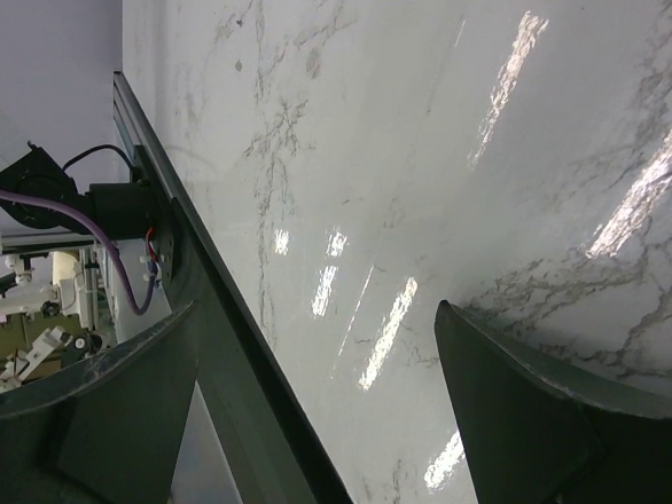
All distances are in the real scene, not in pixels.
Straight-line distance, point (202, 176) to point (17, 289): 1318 mm.
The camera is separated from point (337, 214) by 203 mm.
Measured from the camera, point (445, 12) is 141 mm away.
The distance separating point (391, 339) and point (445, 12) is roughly 118 mm.
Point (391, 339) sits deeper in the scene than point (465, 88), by 42 mm.
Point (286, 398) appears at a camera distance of 278 mm.
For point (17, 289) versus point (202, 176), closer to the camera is point (202, 176).
